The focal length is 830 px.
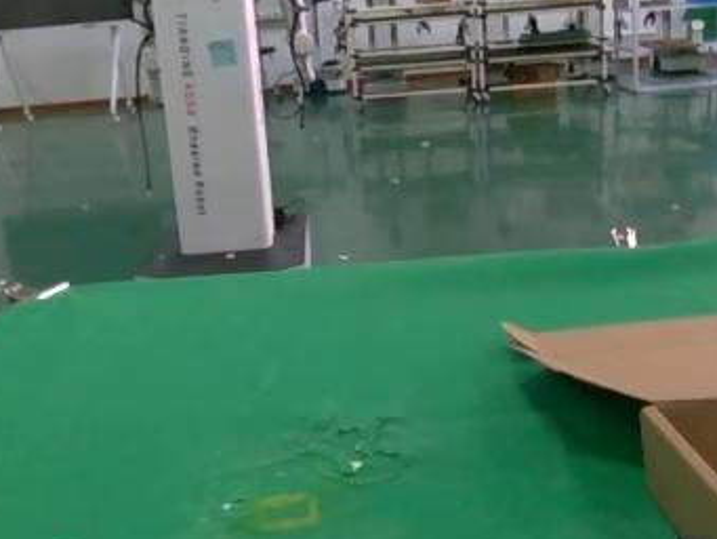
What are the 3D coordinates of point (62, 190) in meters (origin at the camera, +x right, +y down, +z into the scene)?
(-1.669, -0.443, 4.543)

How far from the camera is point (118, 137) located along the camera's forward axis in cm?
559.3

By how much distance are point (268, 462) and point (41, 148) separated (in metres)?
5.39

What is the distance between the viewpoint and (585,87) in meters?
5.82

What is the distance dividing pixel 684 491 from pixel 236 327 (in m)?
0.44

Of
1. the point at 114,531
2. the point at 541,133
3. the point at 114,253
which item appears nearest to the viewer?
the point at 114,531

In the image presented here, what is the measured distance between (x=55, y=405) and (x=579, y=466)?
15.91 inches

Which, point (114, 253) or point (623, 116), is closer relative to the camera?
point (114, 253)

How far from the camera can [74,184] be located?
15.160 feet

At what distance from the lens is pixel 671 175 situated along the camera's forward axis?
3.94m

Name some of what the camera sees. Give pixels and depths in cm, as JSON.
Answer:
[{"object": "white robot pedestal", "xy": [213, 89], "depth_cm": 269.3}]

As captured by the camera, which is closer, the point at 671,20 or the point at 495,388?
the point at 495,388

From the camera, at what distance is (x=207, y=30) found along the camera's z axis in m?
2.70

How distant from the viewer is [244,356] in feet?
2.38

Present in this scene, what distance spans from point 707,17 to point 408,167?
2.98 metres

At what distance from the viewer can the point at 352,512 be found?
51.5 centimetres

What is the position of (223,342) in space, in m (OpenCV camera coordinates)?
(-0.123, 0.065, 0.753)

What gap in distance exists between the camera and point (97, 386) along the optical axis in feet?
2.26
